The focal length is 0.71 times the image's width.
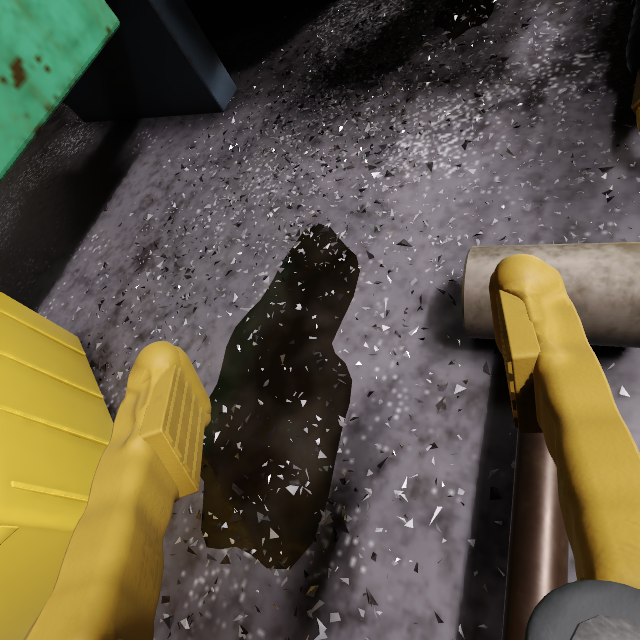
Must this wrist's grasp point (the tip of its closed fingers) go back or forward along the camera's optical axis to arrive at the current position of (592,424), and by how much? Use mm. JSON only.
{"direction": "back", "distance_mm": 61}

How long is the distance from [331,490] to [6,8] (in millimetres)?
418

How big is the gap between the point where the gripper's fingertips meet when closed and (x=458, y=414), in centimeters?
17.2

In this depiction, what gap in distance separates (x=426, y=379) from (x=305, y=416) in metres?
0.086

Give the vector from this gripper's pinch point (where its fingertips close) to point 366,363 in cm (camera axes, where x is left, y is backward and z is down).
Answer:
(-2.7, -18.4, 2.3)

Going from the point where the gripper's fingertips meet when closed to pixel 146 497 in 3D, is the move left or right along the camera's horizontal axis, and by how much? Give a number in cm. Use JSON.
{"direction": "left", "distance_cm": 4.2}

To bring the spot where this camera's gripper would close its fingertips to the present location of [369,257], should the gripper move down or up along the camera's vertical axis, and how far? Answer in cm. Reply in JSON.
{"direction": "up", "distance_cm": 5.6}

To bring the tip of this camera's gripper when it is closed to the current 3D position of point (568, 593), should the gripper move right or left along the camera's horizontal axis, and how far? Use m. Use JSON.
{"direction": "right", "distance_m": 0.023}

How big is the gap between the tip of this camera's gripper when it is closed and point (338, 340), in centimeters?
20.2

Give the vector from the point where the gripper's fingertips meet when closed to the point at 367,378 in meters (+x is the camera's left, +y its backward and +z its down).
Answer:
(-0.027, -0.179, 0.033)

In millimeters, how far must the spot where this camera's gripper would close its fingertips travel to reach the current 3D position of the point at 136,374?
57

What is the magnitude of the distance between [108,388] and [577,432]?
401 millimetres

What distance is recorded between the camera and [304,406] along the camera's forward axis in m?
0.322

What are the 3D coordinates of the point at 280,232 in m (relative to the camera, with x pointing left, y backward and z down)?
(0.035, -0.413, -0.078)

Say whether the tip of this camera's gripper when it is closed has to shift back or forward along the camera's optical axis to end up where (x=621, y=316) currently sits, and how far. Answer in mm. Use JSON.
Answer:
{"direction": "forward", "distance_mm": 92}

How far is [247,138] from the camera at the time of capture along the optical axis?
0.502 m

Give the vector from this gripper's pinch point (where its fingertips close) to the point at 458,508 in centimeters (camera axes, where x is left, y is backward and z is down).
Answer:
(-7.1, -12.1, 9.7)

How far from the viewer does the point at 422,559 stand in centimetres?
25.1

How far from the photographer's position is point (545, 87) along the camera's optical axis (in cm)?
37.4

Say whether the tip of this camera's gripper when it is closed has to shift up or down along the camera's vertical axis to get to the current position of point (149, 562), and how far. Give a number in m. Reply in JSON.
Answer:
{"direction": "down", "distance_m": 0.039}
